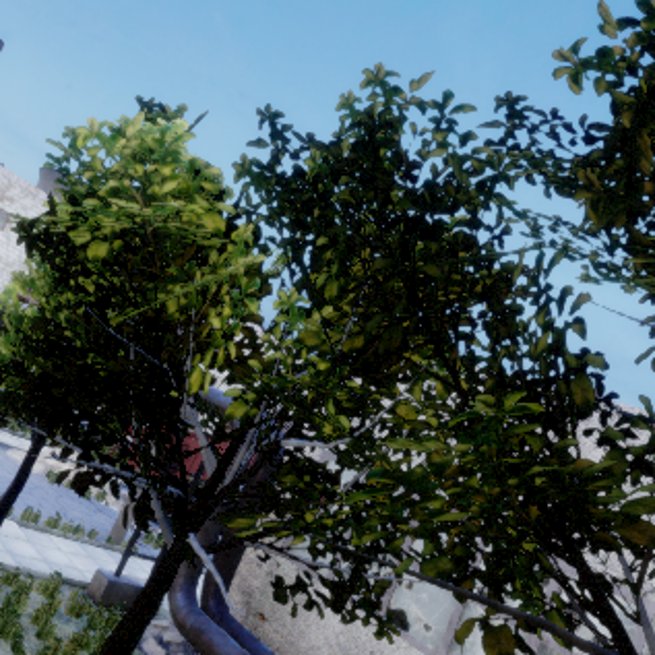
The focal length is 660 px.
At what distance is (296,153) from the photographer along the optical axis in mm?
6027

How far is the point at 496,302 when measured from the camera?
5.96 meters

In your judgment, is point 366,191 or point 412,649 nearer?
point 366,191

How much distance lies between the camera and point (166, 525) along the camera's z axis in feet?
28.3

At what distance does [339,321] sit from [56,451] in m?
22.4

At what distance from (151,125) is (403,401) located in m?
7.61

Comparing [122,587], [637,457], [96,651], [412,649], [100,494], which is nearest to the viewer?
[637,457]

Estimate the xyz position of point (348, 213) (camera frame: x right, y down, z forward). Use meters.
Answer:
(0.13, -0.99, 5.69)

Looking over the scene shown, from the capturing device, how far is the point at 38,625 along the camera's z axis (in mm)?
11906

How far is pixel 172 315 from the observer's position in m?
6.93

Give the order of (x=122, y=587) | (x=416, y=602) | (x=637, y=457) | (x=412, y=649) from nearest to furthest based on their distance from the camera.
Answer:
1. (x=637, y=457)
2. (x=412, y=649)
3. (x=122, y=587)
4. (x=416, y=602)

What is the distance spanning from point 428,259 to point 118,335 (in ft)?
9.06

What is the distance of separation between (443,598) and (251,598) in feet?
31.8

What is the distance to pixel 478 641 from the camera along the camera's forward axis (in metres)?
24.1

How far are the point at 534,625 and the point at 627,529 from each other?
131 cm

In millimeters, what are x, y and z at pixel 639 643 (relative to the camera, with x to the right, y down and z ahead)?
(4388, 4542, 11241)

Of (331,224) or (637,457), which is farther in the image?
(637,457)

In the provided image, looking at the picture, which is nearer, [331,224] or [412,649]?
[331,224]

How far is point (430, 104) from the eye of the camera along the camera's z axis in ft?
19.6

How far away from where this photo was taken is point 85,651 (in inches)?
475

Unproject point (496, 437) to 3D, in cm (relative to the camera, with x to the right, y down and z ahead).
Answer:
(98, 64, 439)

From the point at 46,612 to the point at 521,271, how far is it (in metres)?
10.7

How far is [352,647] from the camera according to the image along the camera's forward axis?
13511mm
